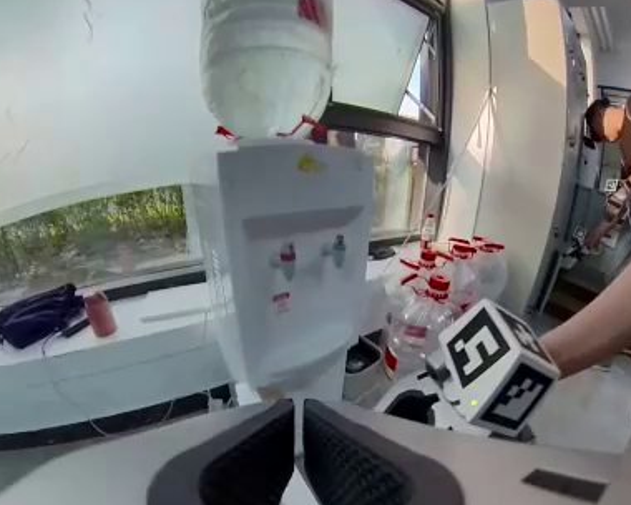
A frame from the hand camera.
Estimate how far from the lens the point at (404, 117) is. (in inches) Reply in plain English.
The depth is 49.1 in.

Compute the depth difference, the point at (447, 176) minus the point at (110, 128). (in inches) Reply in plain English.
Just about 31.6 in.

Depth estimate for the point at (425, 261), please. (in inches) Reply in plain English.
The camera is 38.1 in from the point at (425, 261).

